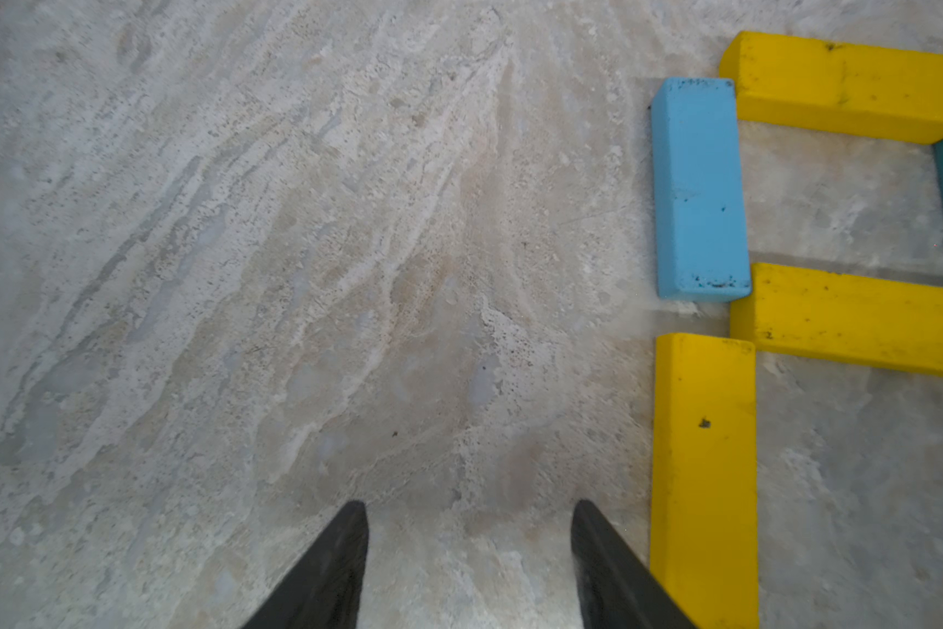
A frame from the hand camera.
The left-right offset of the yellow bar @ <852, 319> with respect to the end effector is 14 cm to the right.
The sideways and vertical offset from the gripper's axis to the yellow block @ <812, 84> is 14 cm to the right and 10 cm up.
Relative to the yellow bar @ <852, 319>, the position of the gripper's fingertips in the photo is lower.
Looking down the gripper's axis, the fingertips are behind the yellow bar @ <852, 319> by 6 cm.
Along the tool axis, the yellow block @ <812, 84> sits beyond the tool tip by 11 cm.
